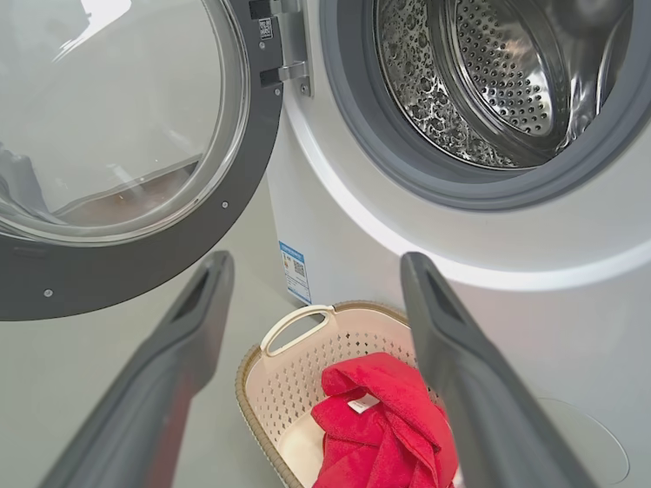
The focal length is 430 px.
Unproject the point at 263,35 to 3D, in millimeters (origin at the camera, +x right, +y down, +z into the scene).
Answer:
(-71, -238, 481)

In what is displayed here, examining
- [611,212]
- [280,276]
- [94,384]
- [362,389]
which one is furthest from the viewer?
[280,276]

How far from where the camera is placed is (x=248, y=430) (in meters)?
0.57

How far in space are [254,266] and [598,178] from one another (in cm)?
69.9

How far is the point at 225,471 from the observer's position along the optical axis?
52.6 cm

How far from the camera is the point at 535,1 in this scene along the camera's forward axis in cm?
62.4

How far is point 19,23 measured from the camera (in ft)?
1.12

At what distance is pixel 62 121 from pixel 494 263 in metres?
0.45

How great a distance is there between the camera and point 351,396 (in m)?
0.52

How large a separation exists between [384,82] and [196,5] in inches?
8.85

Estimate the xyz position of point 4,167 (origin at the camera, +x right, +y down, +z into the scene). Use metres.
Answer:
(-0.289, -0.070, 0.360)

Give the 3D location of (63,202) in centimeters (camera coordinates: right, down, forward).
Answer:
(-25.6, -4.1, 39.7)

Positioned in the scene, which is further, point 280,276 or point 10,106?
point 280,276

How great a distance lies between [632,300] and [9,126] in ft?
1.80

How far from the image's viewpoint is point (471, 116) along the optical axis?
739mm

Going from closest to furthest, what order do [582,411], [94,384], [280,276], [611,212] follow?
[611,212] < [582,411] < [94,384] < [280,276]

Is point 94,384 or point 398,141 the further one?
point 94,384

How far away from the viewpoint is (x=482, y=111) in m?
0.73

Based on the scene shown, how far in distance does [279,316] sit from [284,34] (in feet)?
1.55

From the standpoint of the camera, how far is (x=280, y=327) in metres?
0.52

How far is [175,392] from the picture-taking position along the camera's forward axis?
0.08 m

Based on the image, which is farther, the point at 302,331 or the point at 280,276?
the point at 280,276

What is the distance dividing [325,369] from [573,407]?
0.891 feet
